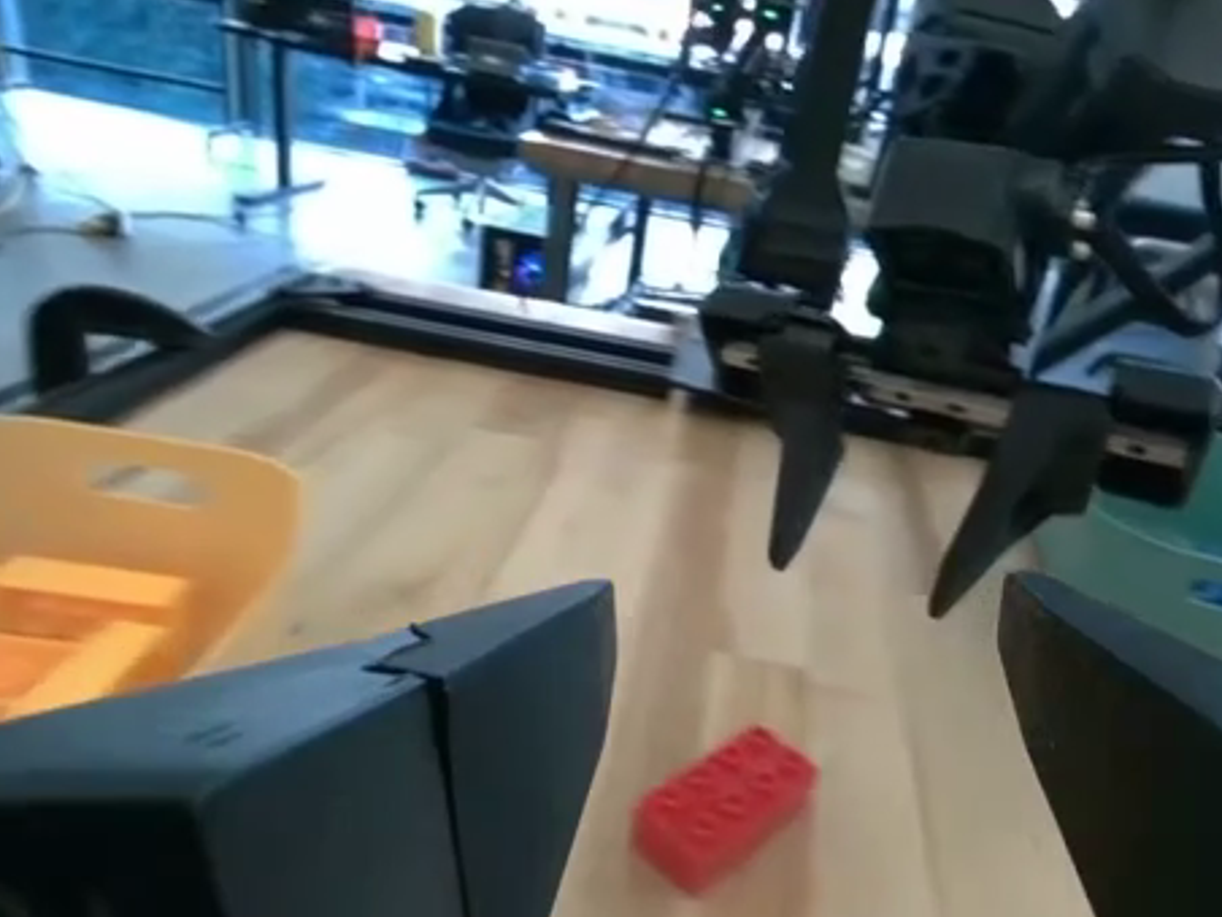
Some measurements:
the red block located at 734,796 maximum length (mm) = 67
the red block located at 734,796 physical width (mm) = 36
